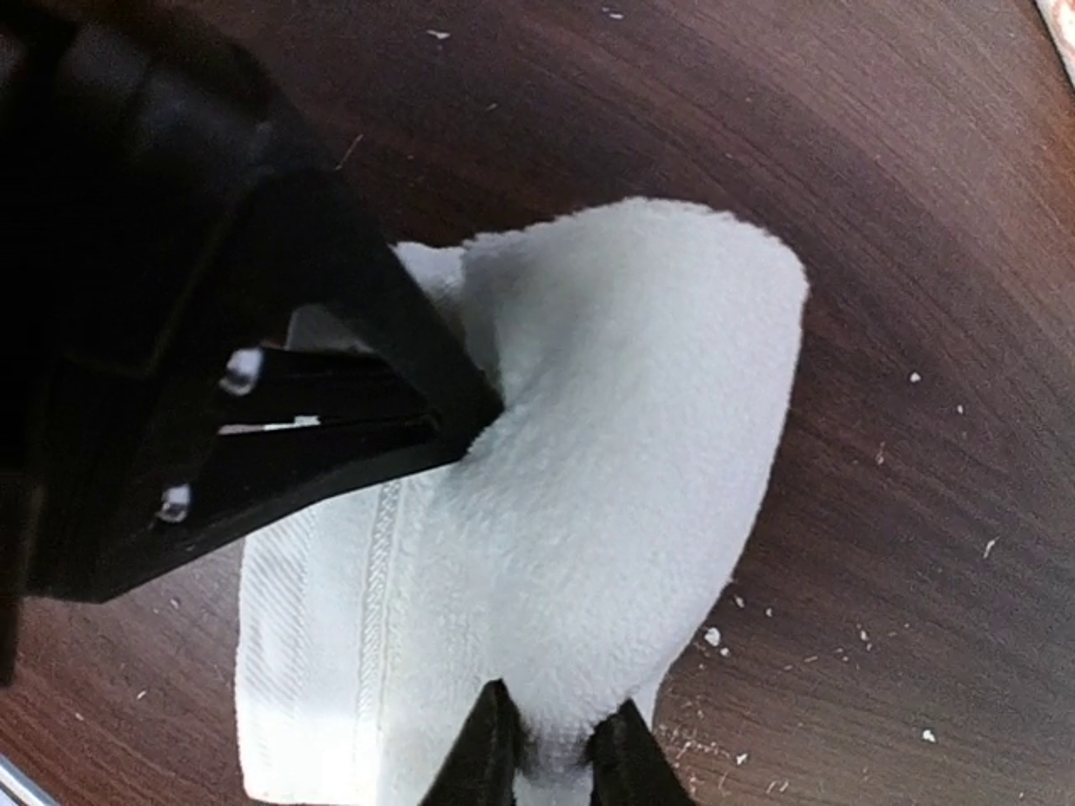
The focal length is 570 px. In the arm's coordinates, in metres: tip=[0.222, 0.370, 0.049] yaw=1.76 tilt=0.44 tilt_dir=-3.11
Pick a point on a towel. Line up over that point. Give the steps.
Towel: at (555, 563)
Going straight down, the gripper lands at: (555, 704)
Gap right in the image ≈ 0.000 m
Gap up in the image ≈ 0.028 m
Image right, in the arm's axes = (cos(yaw), sin(yaw)) = (cos(1.76), sin(1.76)) = (-0.188, 0.982)
Image up, in the arm's axes = (-sin(yaw), cos(yaw)) = (-0.982, -0.188)
Move = gap right × image right + gap up × image up = 0.000 × (-0.188, 0.982) + 0.028 × (-0.982, -0.188) = (-0.027, -0.005) m
New position = tip + move = (0.222, 0.370) + (-0.027, -0.005) = (0.195, 0.365) m
Length of the move = √((-0.027)² + (-0.005)²) = 0.027 m
Lined up to begin with (within 0.02 m)? 0.027 ≥ 0.02, so no
